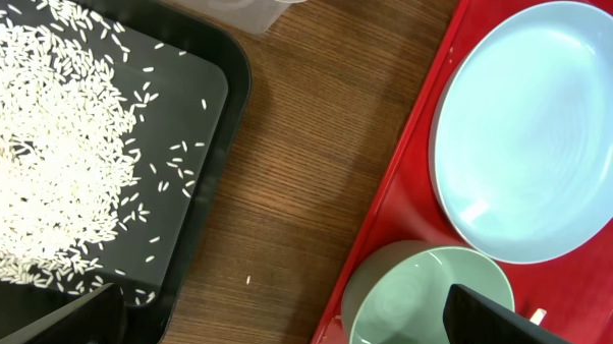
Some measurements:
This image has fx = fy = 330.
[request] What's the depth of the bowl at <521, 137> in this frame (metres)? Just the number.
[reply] 0.247
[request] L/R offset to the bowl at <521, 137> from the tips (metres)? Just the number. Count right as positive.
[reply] 0.176
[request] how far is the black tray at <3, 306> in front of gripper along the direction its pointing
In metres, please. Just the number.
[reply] 0.065
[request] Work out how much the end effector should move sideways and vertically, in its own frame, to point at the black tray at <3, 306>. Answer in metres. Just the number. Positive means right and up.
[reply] -0.161, -0.072
